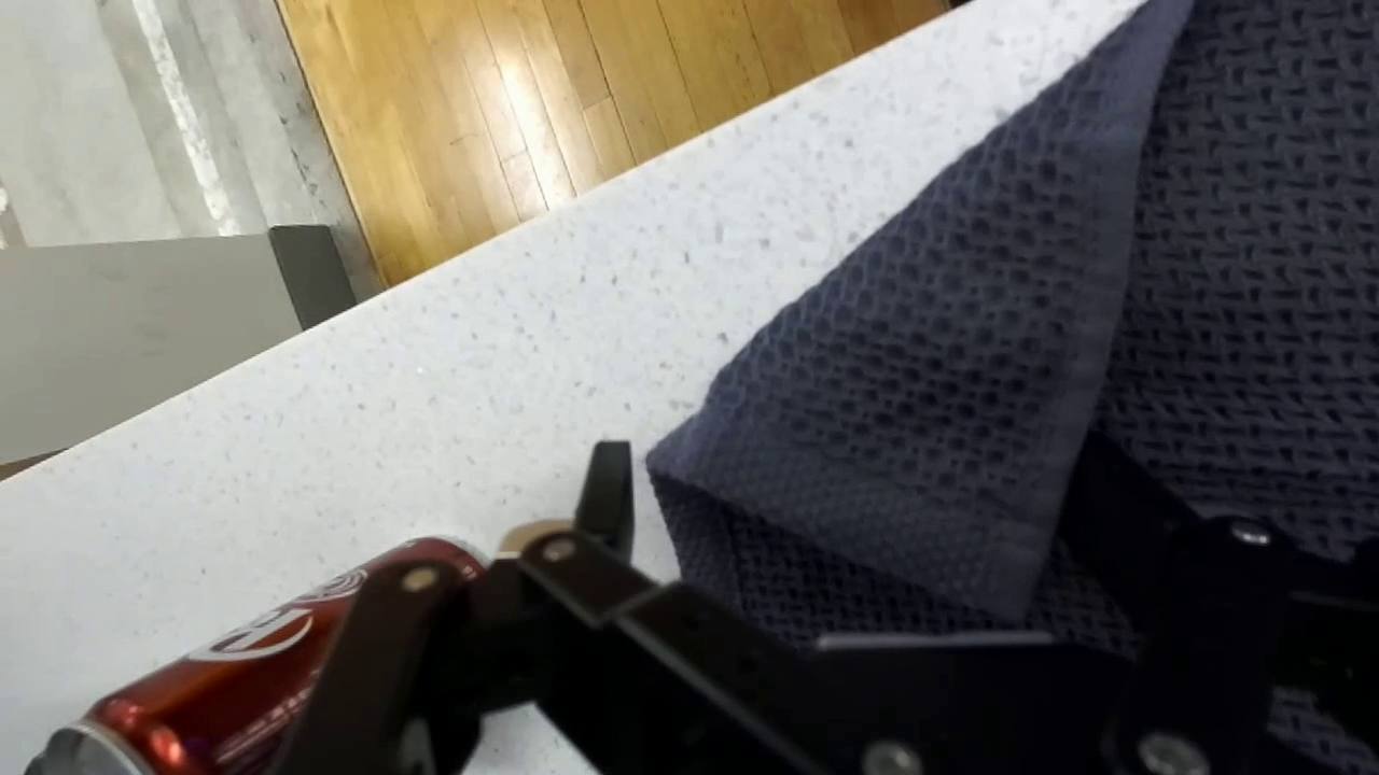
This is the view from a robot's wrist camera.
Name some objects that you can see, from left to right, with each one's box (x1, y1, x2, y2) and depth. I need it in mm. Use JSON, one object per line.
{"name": "red soda can", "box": [41, 537, 486, 775], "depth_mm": 176}
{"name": "dark blue towel", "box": [649, 0, 1379, 652], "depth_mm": 146}

